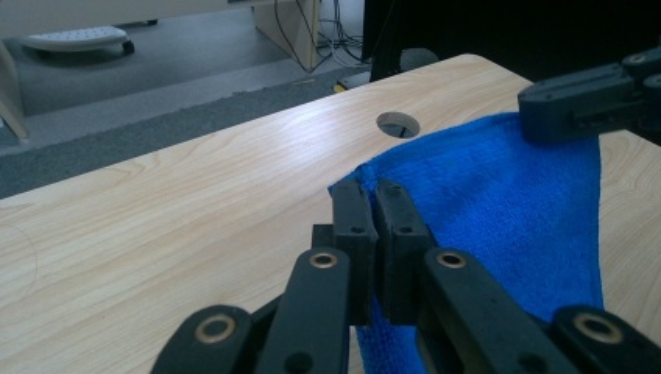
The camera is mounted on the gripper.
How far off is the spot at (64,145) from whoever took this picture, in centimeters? ~112.3 cm
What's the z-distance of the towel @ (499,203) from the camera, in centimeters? ~14.7 cm
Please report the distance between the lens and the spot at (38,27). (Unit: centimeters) ~100.5 cm
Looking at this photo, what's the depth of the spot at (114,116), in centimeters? ~125.1 cm
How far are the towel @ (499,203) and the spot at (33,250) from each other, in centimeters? ~29.7 cm
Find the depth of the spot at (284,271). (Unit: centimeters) ~24.1 cm
